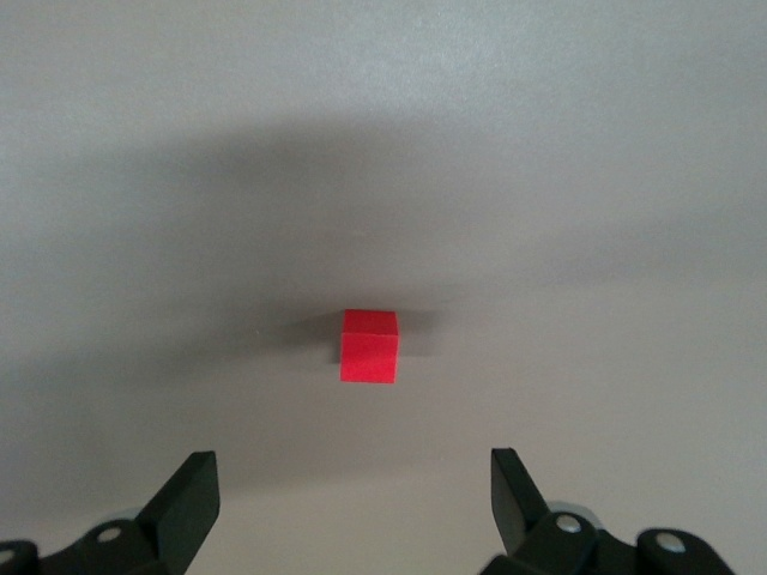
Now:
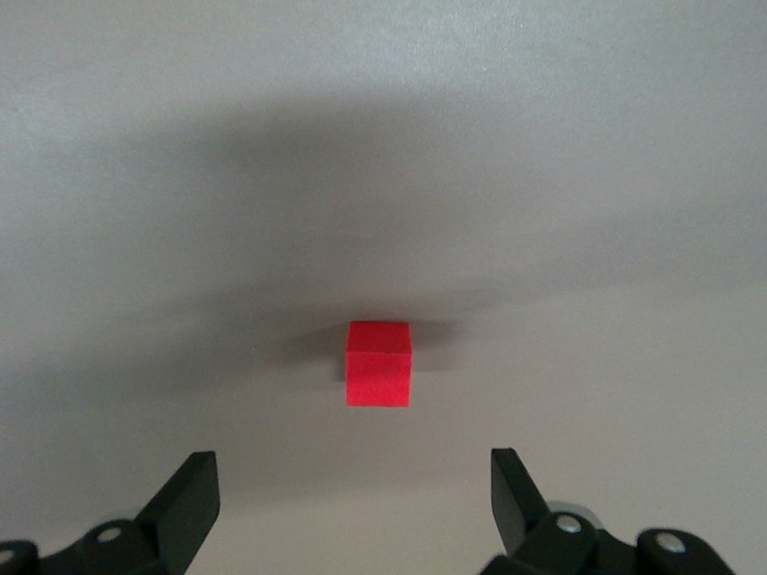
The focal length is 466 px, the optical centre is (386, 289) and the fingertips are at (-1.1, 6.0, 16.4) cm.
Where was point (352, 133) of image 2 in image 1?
[353, 147]
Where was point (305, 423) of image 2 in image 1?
[300, 402]
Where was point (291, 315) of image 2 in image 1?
[292, 303]
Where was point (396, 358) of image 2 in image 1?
[385, 340]
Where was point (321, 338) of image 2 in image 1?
[317, 323]
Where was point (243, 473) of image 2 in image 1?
[244, 455]
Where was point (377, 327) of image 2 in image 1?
[368, 315]
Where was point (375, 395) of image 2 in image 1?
[367, 373]
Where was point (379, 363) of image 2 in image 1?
[370, 344]
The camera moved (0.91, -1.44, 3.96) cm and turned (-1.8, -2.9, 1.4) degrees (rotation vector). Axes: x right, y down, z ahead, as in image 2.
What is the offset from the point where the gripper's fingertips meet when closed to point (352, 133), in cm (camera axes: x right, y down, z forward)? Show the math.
In image 1: (353, 147)
Lens distortion: small
With the camera's turn undone = (353, 147) rotated by (1.8, 2.9, -1.4) degrees = (373, 132)
Disparity in x = 373 - 352 = 21 px
Pixels from centre = 373 - 386 = -13 px
Depth = (focal length * move right - pixels from centre * move ahead) / disparity = (466 * 0.91 - (-13) * 3.96) / 21 = (424.06 - (-51.48)) / 21 = 475.54 / 21 = 22.6 cm
Right of the camera = (x - centre x) * depth / focal length = (352 - 386) * 22.6 / 466 = -1.6 cm
Down from the camera = (y - centre y) * depth / focal length = (133 - 289) * 22.6 / 466 = -7.6 cm
From the fingertips = (right, down, depth) - fingertips = (-1.6, -7.6, 22.6) - (-1.1, 6.0, 16.4) = (-0.5, -13.6, 6.2) cm
Is that point where the fingertips would close? no
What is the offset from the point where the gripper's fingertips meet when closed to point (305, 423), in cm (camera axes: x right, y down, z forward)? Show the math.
In image 1: (300, 402)
Lens distortion: small
With the camera's turn undone = (300, 402) rotated by (1.8, 2.9, -1.4) degrees = (327, 388)
Disparity in y = 388 - 423 = -35 px
Pixels from centre = 388 - 289 = 99 px
Depth = (focal length * move down - pixels from centre * move ahead) / disparity = (466 * (-1.44) - 99 * 3.96) / (-35) = (-671.04 - 392.04) / (-35) = -1063.08 / (-35) = 30.4 cm
Right of the camera = (x - centre x) * depth / focal length = (305 - 386) * 30.4 / 466 = -5.3 cm
Down from the camera = (y - centre y) * depth / focal length = (423 - 289) * 30.4 / 466 = 8.7 cm
From the fingertips = (right, down, depth) - fingertips = (-5.3, 8.7, 30.4) - (-1.1, 6.0, 16.4) = (-4.2, 2.7, 14.0) cm
Is that point where the fingertips would close? no
